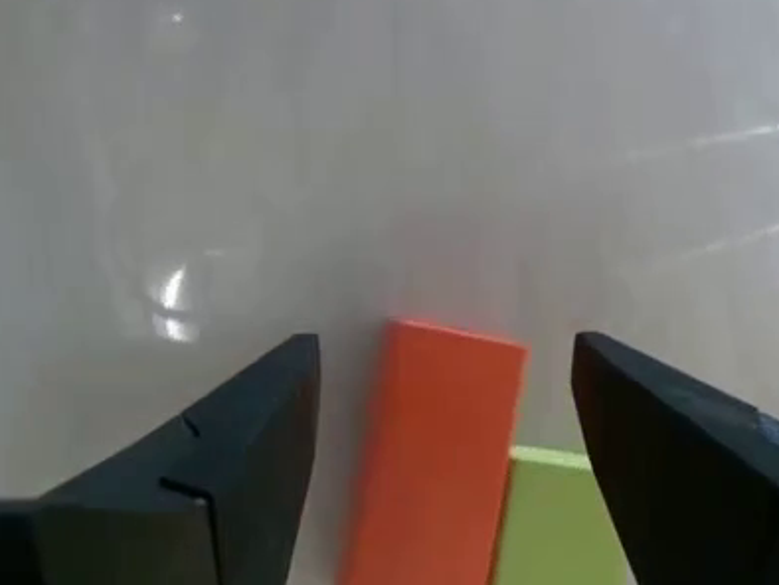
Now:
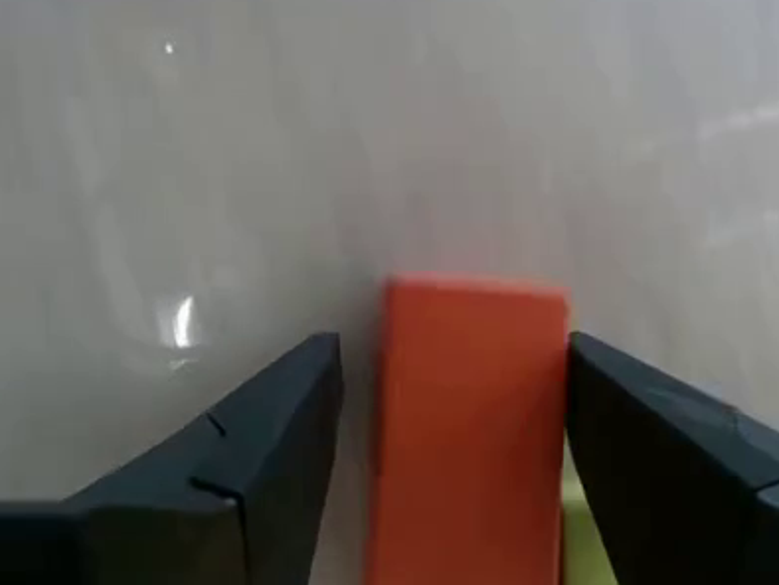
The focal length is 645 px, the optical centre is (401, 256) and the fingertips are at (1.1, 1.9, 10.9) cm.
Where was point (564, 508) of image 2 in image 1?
[507, 514]
